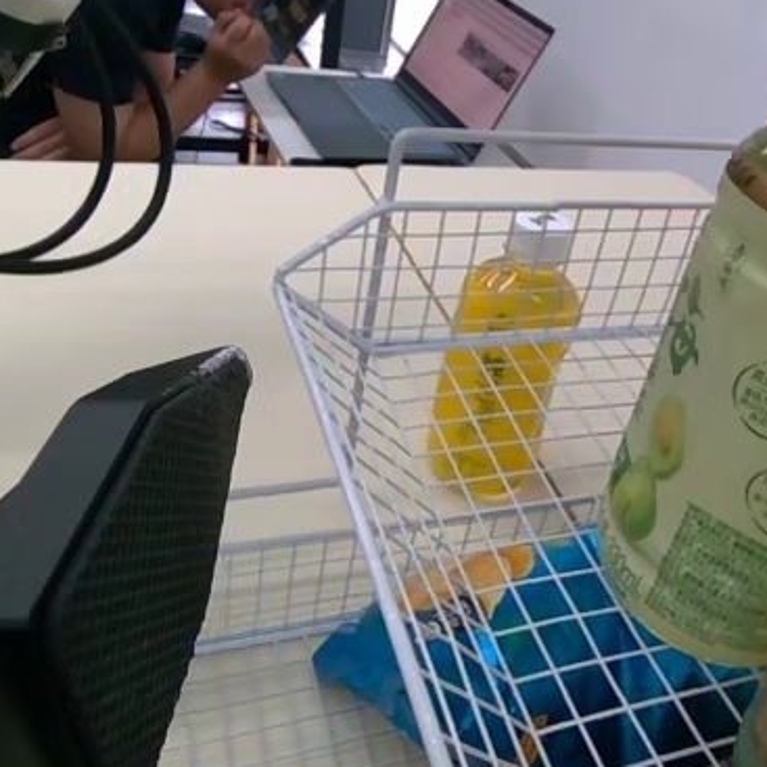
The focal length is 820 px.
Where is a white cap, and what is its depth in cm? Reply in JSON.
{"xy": [540, 239], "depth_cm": 39.1}
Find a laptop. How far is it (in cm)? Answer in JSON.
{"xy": [498, 57], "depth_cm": 120.8}
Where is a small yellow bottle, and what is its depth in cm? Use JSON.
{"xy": [485, 412], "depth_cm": 42.5}
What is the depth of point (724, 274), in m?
0.176
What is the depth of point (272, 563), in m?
0.379
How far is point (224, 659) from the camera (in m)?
0.339
